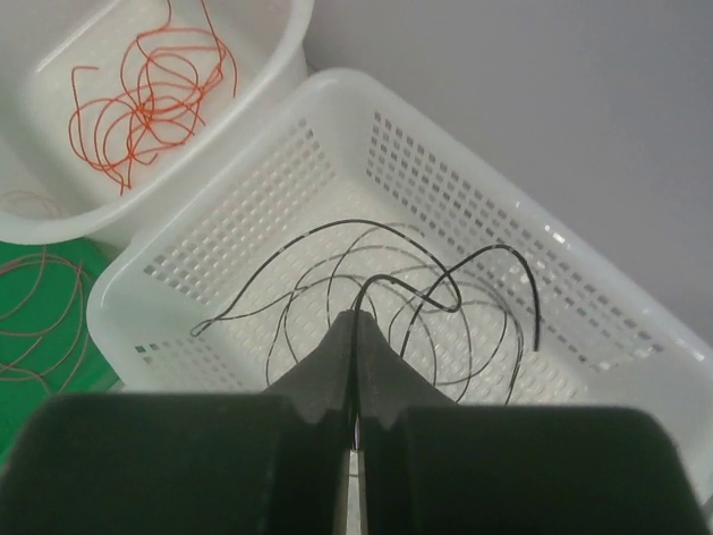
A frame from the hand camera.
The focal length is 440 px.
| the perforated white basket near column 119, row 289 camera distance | 306 millimeters |
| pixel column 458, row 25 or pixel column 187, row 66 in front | pixel column 458, row 25 |
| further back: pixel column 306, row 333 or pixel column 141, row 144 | pixel column 141, row 144 |
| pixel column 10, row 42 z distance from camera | 451 millimeters |
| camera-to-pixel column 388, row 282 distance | 383 millimeters |
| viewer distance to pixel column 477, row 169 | 289 millimeters |
